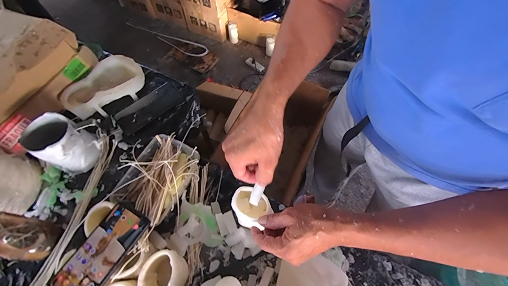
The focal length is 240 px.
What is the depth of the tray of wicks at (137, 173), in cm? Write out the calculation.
Edges: (162, 134), (113, 202)
Physical span ≈ 17.0 cm
Apparent span = √((162 − 113)² + (202 − 134)²) = 84 px
Distance from the camera = focal length × physical span / apparent span = 240 × 17.0 / 84 = 48.6 cm
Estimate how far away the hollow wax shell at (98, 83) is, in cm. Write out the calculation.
Edges: (65, 108), (141, 67)
Physical span ≈ 21.2 cm
Apparent span = √((141 − 65)² + (108 − 67)²) = 86 px
Distance from the camera = focal length × physical span / apparent span = 240 × 21.2 / 86 = 59.2 cm
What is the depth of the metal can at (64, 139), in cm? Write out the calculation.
Edges: (27, 126), (95, 164)
Physical span ≈ 15.7 cm
Apparent span = √((95 − 27)² + (164 − 126)²) = 78 px
Distance from the camera = focal length × physical span / apparent span = 240 × 15.7 / 78 = 48.3 cm
